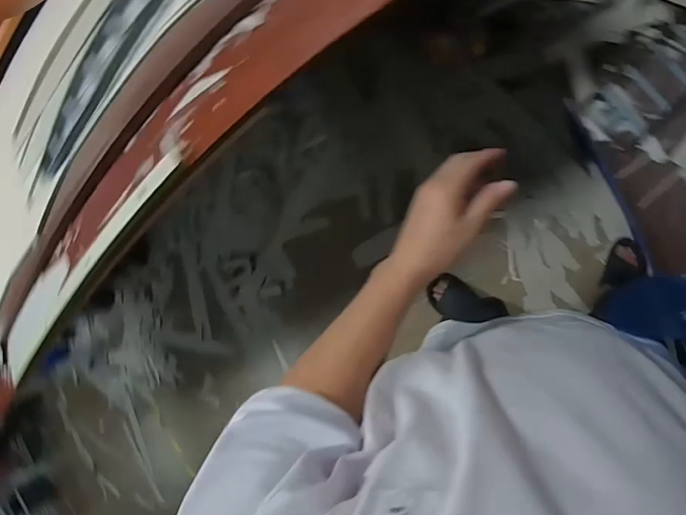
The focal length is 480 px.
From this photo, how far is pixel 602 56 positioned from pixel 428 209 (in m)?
0.511

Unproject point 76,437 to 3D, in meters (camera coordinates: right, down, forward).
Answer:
(-2.013, 1.226, 2.899)

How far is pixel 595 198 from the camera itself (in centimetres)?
114.9

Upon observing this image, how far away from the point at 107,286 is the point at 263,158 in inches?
46.88

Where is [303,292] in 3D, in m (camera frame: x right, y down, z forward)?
(-0.141, 0.119, 1.671)

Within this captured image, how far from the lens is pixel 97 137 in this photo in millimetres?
590

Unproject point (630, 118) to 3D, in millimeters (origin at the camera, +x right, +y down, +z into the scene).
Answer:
(455, -238, 650)

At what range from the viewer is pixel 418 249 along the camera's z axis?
1.392ft

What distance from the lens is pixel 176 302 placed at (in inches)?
77.11

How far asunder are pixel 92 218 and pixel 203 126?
0.904 ft

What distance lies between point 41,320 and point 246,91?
0.601 meters

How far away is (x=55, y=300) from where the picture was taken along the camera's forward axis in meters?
0.731

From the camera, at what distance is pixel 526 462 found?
0.686 feet

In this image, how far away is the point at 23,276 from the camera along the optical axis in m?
0.746

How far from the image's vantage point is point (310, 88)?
1459 millimetres

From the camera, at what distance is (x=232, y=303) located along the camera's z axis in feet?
5.917
